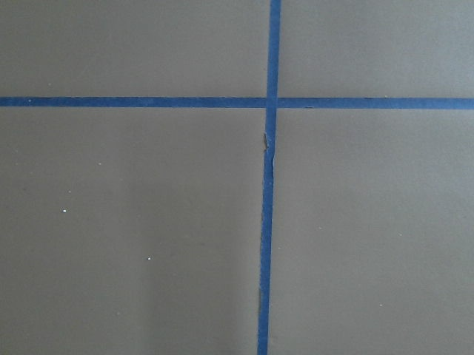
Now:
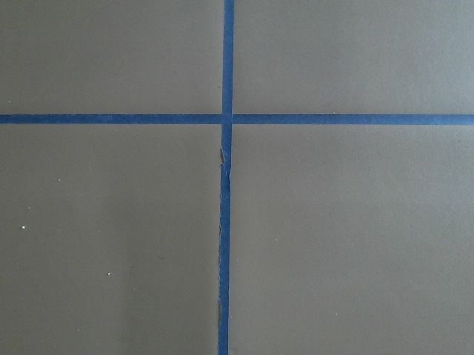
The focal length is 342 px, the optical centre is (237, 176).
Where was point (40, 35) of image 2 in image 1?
[79, 15]
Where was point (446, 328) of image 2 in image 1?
out of view
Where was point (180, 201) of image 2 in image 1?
[222, 187]
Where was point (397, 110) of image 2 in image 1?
[454, 94]
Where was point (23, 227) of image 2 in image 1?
[64, 210]
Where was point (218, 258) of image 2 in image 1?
[260, 246]
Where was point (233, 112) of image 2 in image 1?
[278, 96]
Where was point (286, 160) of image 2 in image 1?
[334, 146]
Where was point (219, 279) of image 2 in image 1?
[261, 267]
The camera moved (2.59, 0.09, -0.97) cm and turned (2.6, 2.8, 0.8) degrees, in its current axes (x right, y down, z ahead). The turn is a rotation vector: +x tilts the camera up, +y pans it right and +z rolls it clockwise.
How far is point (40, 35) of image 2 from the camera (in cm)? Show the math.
Match in image 1: (79, 15)
Lens distortion: small
Corrected for the turn = (79, 15) rotated by (-2.6, -2.8, -0.8) degrees = (60, 32)
Shift in x = 60 - 40 = 20 px
Pixels from centre = 60 - 237 = -177 px
Depth = (focal length × move right - pixels from centre × move ahead) / shift = (342 × 2.59 - (-177) × (-0.97)) / 20 = (885.78 - 171.69) / 20 = 714.09 / 20 = 35.7 cm
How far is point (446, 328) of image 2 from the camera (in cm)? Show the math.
Match in image 1: out of view, so can't triangulate
Depth by eye ≈ 32.6 cm
